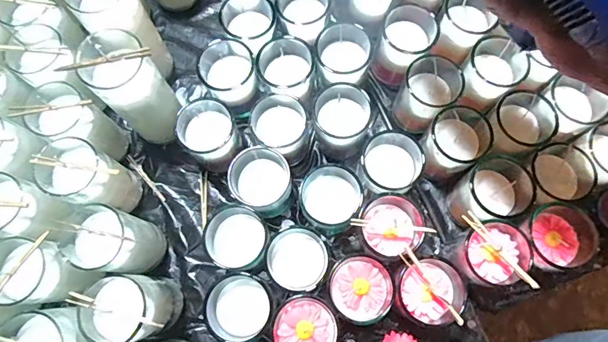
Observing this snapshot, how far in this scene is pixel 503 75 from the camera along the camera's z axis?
0.539 meters

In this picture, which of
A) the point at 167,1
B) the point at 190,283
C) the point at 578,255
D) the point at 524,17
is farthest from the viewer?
the point at 167,1

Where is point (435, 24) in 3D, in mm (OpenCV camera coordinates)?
(166, -185, 517)

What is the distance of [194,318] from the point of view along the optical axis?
20.08 inches

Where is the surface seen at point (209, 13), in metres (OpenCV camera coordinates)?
(-0.146, -0.244, 0.633)

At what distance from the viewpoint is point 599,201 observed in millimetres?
548

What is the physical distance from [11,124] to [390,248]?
45.7 cm

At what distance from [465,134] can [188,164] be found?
0.365 meters

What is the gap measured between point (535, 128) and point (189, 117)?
1.428 feet

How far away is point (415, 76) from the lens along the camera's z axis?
0.535 meters

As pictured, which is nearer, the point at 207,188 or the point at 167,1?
the point at 207,188

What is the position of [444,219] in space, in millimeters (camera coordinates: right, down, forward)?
(185, 64, 539)

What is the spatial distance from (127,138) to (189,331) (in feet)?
0.891

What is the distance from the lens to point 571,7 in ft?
0.778

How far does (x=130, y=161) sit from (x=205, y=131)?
11.4 centimetres

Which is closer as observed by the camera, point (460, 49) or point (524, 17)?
point (524, 17)

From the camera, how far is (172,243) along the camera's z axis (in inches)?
21.28

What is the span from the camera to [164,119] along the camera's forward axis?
1.726 feet

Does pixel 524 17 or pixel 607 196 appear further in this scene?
pixel 607 196

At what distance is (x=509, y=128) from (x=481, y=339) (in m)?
0.264

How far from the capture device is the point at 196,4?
642 mm

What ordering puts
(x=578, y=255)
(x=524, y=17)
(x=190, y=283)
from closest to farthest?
(x=524, y=17) < (x=578, y=255) < (x=190, y=283)

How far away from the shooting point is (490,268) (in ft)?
1.485
